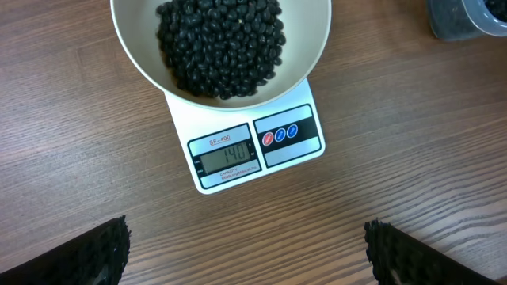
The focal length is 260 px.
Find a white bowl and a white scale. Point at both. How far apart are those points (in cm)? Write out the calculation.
White bowl: pixel (305, 17), depth ≈ 23.6 cm
White scale: pixel (242, 145), depth ≈ 28.0 cm
Difference across the image ≈ 13.3 cm
Depth difference = 28.0 − 23.6 = 4.4 cm
Total distance = √(difference across the image² + depth difference²) = √(13.3² + 4.4²) = 14.0 cm
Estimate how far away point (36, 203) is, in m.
0.270
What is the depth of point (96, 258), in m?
0.077
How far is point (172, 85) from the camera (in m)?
0.228
